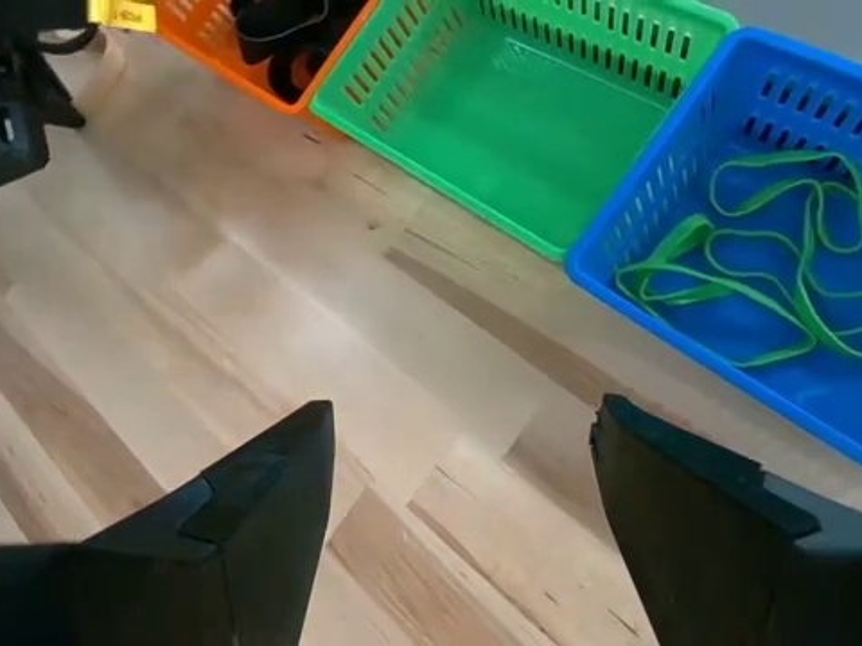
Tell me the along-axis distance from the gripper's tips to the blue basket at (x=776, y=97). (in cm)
14.6
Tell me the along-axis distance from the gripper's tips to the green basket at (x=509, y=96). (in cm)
22.9
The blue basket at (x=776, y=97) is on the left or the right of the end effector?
right
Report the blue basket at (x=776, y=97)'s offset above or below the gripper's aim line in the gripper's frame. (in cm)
5.9 up
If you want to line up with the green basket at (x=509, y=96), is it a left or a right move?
right
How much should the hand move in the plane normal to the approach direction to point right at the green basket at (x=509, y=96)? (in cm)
3.7 to the right / 6.1 up
